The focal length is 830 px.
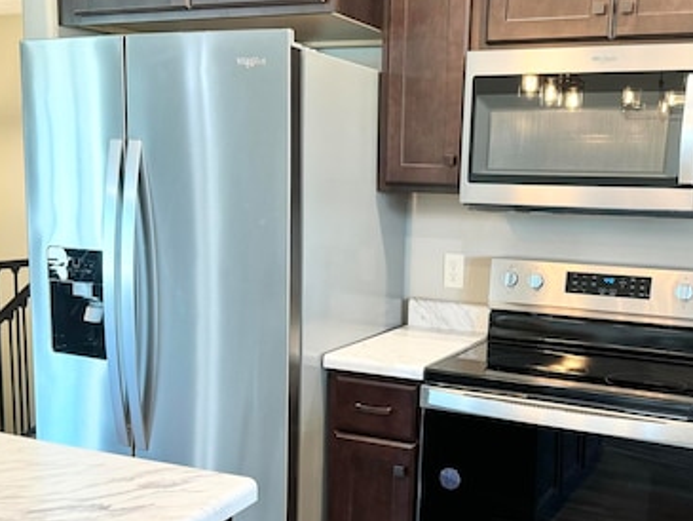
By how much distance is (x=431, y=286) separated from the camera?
2.92m

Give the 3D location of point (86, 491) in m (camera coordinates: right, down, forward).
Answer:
(-0.39, 0.35, 1.27)

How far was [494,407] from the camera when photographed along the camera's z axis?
2141 mm

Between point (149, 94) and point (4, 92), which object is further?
point (4, 92)

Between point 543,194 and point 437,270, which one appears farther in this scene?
point 437,270

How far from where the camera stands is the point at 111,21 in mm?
2755

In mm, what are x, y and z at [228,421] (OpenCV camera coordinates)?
(-337, 463, 2399)

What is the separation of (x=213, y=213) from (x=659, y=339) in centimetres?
137

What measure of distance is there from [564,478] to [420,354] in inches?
23.1

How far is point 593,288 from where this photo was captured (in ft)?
8.43

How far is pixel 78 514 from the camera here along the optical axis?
3.87 feet

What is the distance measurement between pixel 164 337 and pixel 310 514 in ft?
2.21

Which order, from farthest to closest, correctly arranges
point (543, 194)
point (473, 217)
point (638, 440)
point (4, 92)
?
point (4, 92), point (473, 217), point (543, 194), point (638, 440)

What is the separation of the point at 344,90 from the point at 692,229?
1.13 metres

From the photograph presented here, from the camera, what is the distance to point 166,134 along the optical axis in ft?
7.86

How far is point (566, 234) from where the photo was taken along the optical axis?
2.69 metres

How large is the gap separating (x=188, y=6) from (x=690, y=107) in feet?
4.87

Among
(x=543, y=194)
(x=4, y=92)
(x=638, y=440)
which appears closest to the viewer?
(x=638, y=440)

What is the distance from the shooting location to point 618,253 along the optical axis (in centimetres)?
261

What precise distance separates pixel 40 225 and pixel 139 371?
0.56 m

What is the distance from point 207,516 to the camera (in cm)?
121

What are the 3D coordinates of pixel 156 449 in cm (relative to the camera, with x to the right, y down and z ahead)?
(-57, 57, 251)
